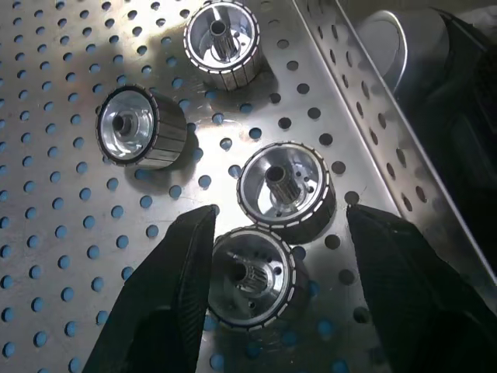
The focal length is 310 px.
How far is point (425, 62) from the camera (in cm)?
24.2
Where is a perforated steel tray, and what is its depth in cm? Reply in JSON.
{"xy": [83, 217], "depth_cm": 14.9}
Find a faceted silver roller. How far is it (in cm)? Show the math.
Location: (140, 123)
Edge pixels: (97, 123), (185, 129)
Span in pixels = √((185 − 97)² + (129 − 123)²) = 88 px
True span ≈ 3.9 cm
Depth = focal length × true span / span in pixels = 310 × 3.9 / 88 = 13.7 cm
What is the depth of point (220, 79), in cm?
14.6
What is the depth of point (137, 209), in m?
0.146
